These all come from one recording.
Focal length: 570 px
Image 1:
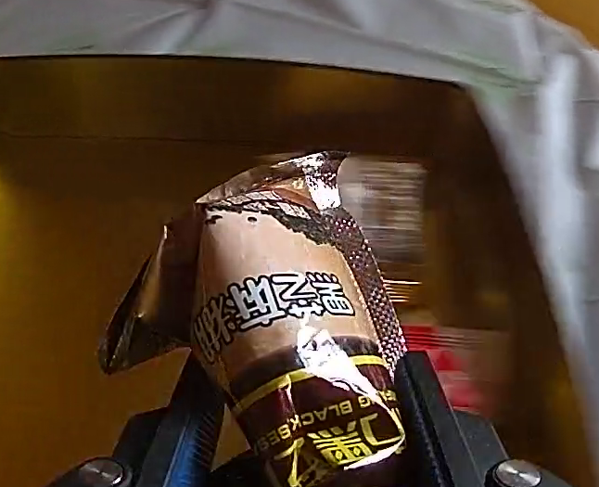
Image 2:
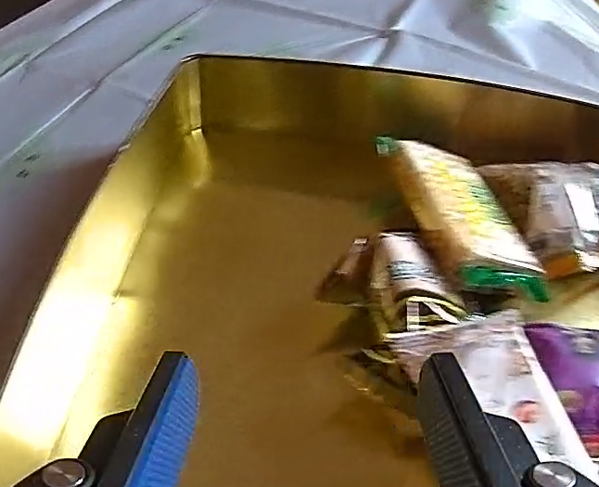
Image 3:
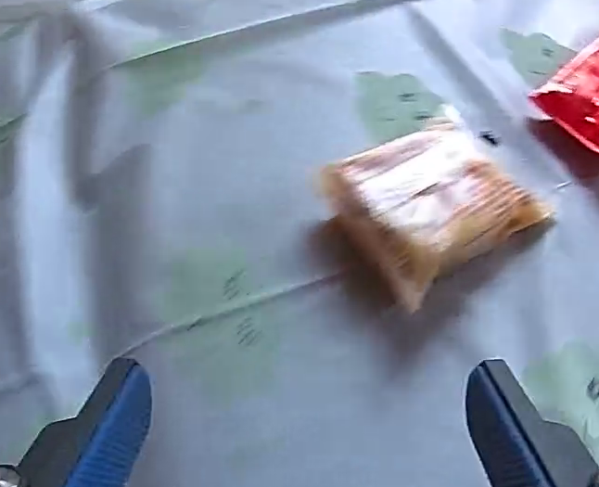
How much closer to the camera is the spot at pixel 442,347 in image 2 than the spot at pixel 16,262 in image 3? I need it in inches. 2.1 in
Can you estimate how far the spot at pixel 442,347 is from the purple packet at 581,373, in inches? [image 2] around 2.2 in
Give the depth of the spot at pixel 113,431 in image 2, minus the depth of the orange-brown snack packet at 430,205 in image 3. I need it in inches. -4.6 in
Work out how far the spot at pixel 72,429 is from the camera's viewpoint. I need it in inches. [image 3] around 3.4 in
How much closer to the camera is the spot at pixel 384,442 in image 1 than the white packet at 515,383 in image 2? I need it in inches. 3.4 in
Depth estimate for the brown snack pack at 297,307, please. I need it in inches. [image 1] around 4.0 in
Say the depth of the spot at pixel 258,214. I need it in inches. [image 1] around 4.5 in
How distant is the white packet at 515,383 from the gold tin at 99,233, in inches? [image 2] around 6.8 in
